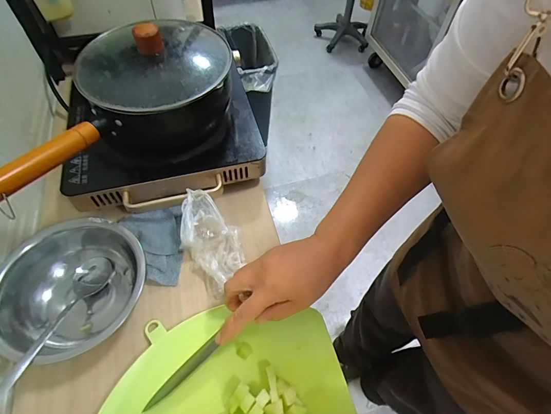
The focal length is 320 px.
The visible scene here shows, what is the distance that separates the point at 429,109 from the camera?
0.339 meters

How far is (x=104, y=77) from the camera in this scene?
42.2 cm

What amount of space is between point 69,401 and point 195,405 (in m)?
0.138

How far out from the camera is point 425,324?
1.532ft

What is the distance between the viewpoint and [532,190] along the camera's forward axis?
20.8 cm

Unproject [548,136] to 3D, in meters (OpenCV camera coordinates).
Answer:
(0.165, -0.043, 0.195)

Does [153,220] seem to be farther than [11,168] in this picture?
Yes

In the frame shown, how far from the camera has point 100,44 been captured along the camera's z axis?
48.5 centimetres

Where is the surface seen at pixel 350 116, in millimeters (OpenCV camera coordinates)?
(421, -507, 1802)

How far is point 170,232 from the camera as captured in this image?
0.462 meters

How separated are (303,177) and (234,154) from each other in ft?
3.728

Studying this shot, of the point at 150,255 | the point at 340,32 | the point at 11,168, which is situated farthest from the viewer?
the point at 340,32

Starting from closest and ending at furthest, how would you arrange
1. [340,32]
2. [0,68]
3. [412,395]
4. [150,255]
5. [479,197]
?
[479,197], [150,255], [0,68], [412,395], [340,32]

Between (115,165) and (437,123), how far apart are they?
0.412 meters

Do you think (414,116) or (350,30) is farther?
(350,30)

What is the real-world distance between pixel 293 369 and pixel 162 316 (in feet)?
0.560

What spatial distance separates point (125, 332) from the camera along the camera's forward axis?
0.387 m

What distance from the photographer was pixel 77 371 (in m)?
0.365

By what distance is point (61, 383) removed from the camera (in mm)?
359

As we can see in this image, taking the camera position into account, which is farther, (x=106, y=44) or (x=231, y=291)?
(x=106, y=44)

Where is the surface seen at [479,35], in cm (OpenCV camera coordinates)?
(16.7, -13.9, 26.3)

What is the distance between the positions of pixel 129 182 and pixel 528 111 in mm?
438

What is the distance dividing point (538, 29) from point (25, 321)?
53.9 centimetres
